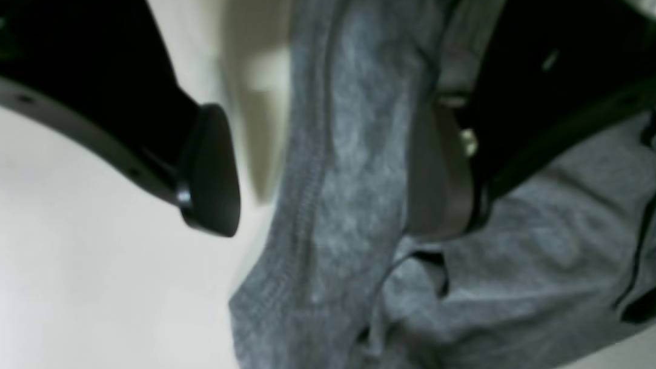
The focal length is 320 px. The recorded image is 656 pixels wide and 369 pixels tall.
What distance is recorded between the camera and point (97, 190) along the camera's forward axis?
4.71 inches

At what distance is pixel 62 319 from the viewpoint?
4.52 inches

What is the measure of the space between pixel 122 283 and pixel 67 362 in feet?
0.105

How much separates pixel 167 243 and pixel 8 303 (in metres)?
0.053

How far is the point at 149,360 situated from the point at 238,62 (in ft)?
0.408

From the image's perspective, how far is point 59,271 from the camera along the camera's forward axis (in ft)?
0.378

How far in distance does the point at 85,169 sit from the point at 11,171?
22 millimetres

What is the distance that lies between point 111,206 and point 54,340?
0.166 feet

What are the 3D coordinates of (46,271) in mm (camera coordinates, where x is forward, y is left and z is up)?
(114, 99, -31)

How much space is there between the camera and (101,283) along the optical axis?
4.72 inches

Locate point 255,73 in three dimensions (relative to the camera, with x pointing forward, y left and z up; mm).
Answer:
(137, 31, 47)

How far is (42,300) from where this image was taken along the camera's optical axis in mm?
113

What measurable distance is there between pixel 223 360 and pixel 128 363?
3.5cm

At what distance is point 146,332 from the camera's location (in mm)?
125

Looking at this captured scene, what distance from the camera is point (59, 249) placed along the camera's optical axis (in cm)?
11.5

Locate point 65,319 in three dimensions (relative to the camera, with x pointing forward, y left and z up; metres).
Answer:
(0.115, 0.094, -0.048)

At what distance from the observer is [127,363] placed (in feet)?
0.402

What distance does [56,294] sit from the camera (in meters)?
0.115
